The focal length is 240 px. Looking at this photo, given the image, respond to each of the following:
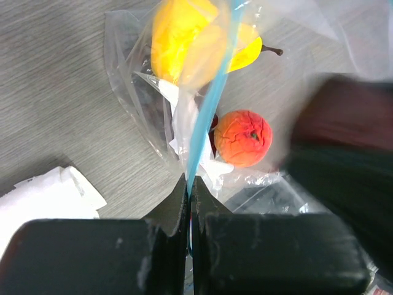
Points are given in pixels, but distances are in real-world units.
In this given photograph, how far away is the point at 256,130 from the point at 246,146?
2.2cm

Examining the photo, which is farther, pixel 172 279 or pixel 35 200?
pixel 35 200

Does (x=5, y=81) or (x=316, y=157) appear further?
(x=5, y=81)

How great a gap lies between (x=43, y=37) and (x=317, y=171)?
0.826 feet

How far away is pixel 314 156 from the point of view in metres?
0.102

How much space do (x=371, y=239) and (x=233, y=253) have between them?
0.094 m

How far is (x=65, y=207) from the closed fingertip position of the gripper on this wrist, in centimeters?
13.8

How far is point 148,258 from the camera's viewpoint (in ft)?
0.104

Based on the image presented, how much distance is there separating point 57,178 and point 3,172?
61 millimetres

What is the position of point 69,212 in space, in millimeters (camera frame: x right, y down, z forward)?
(-116, 58, 218)

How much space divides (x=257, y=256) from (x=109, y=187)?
284mm

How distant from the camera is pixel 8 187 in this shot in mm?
240

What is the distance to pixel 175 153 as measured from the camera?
12.47 inches

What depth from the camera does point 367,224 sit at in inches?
3.69

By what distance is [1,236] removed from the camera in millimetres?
199

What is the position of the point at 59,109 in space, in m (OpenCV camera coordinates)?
(-0.139, -0.040, 0.241)

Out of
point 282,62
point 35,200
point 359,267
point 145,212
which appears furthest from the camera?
point 282,62

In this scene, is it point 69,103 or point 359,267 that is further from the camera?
point 69,103

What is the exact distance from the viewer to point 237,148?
0.821ft

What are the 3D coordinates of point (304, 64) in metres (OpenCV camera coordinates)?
(0.168, -0.132, 0.376)

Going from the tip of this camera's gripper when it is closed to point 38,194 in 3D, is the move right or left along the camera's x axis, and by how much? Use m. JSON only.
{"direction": "left", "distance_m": 0.139}

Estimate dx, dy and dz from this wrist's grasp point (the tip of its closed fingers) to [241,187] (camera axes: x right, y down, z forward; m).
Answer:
(0.075, 0.045, 0.240)

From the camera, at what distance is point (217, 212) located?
86 millimetres

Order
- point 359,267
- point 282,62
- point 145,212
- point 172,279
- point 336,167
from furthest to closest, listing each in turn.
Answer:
point 282,62
point 145,212
point 336,167
point 172,279
point 359,267

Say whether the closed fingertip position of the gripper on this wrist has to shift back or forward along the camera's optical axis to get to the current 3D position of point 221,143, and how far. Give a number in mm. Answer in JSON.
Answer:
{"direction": "forward", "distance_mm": 105}

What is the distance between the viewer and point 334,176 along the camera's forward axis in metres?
0.096

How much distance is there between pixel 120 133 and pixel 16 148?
0.329ft
